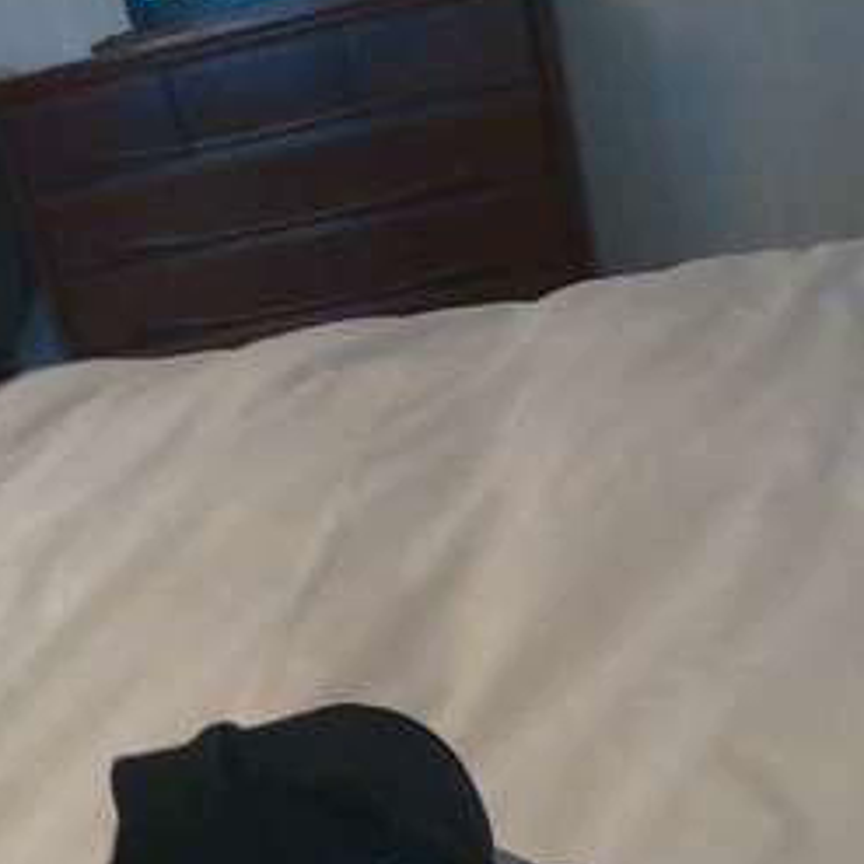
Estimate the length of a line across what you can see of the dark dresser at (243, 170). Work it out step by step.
Real size ≈ 111.2 cm
Edge pixels: (19, 207), (565, 118)
Apparent size = √((565 − 19)² + (207 − 118)²) = 553 px
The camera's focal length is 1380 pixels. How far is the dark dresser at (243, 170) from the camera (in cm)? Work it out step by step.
Depth = focal length × real size / apparent size = 1380 × 111.2 / 553 = 277.5 cm
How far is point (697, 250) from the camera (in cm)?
312.3
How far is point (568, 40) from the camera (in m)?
2.988
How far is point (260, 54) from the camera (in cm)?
260.8
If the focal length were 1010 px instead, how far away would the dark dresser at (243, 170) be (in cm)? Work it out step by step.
Depth = focal length × real size / apparent size = 1010 × 111.2 / 553 = 203.1 cm
